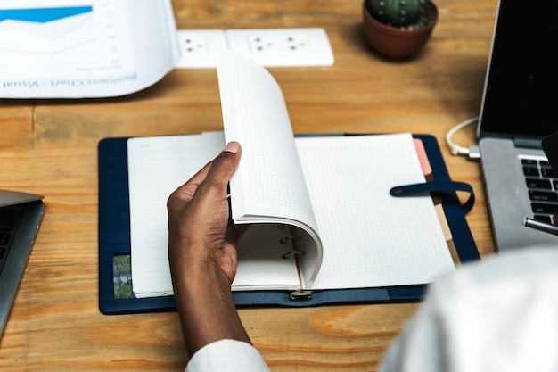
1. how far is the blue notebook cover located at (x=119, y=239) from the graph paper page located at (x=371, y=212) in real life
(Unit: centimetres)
Approximately 24.2 cm.
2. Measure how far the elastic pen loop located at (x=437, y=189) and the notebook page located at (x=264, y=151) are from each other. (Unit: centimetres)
Looks like 19.4 cm.
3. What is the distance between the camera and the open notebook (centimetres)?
91.9 cm.
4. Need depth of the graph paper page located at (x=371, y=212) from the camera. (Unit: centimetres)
102.4 cm from the camera.
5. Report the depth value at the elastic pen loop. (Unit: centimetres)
It's 103.6 cm away.
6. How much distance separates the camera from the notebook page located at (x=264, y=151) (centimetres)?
94.5 cm from the camera.
